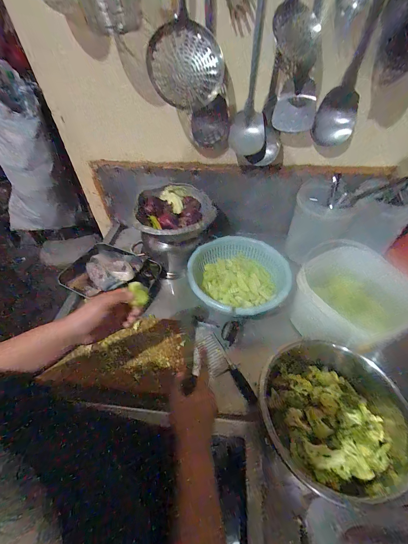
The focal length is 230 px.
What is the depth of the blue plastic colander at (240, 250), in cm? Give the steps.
Endpoints: (187, 277), (292, 277)
True size ≈ 29.9 cm
Apparent size = 292 − 187 = 105 px
Depth = focal length × true size ÷ apparent size = 230 × 29.9 ÷ 105 = 65.5 cm
